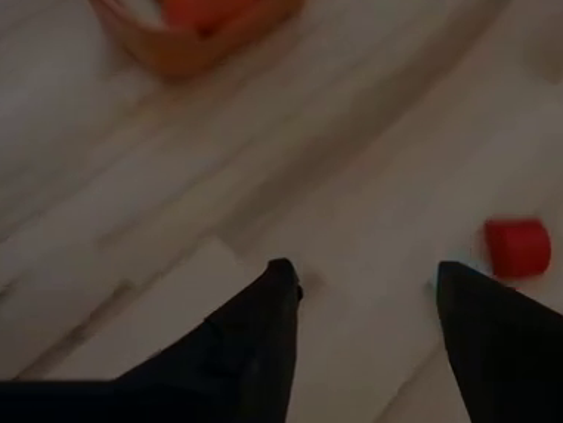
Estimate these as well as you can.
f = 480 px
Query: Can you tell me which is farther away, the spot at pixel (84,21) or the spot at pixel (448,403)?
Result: The spot at pixel (84,21).
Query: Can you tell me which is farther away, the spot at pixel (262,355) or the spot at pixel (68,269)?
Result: The spot at pixel (68,269).
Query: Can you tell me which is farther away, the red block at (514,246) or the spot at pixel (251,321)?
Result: The red block at (514,246).
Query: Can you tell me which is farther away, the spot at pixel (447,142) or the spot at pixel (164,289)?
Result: The spot at pixel (447,142).
